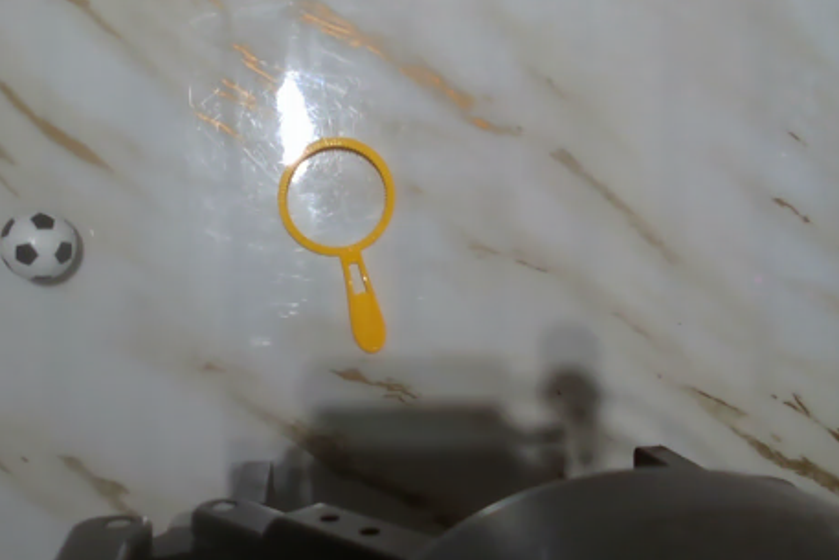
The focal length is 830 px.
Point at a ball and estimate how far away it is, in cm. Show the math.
Location: (41, 239)
Endpoints: (27, 279), (49, 214)
Apparent size = √((49 - 27)² + (279 - 214)²) = 69 px
True size ≈ 3.2 cm
Depth = focal length × true size / apparent size = 830 × 3.2 / 69 = 38.5 cm
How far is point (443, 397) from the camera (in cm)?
42.9
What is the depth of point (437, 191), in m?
0.43
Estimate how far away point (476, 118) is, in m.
0.42
